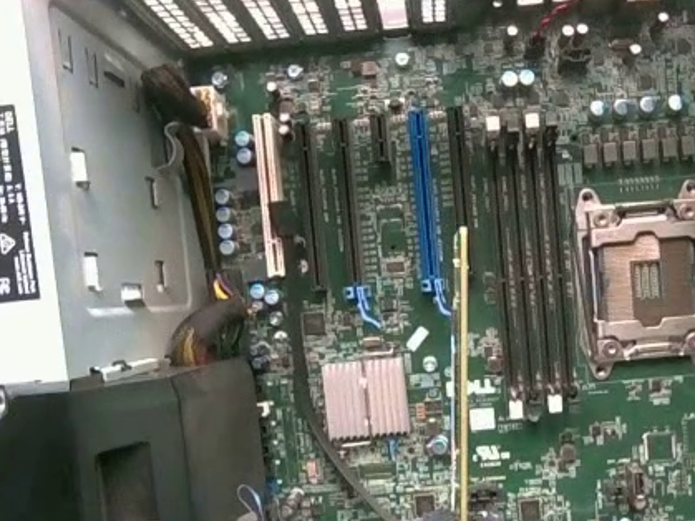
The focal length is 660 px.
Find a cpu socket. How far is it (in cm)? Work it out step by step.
Location: (646, 267)
Edge pixels: (641, 203), (653, 357)
Span in the image = √((653 - 641)² + (357 - 203)²) = 154 px
Real span ≈ 8.3 cm
Depth = focal length × real span / span in the image = 660 × 8.3 / 154 = 35.6 cm
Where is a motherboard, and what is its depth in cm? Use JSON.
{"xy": [612, 148], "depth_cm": 34.5}
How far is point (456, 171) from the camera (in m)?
0.352
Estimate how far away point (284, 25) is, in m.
0.325
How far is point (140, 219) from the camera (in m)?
0.286
